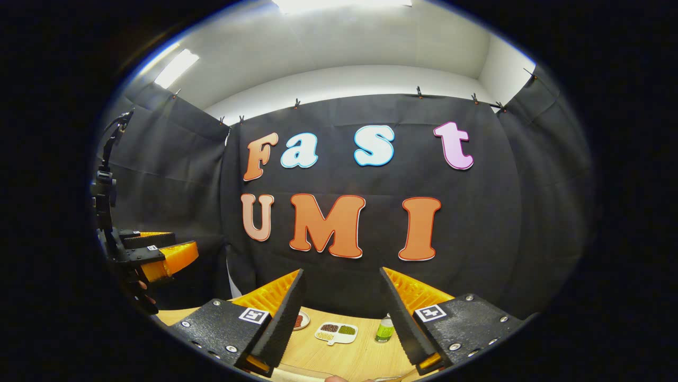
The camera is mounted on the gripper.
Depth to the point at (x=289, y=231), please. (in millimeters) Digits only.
788
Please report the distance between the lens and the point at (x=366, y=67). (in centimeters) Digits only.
120.9
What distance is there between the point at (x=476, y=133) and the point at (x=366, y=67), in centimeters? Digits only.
131.1
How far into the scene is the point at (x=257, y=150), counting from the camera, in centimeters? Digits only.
86.6
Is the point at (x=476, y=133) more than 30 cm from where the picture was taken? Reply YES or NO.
YES.
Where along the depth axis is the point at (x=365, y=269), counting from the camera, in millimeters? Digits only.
661
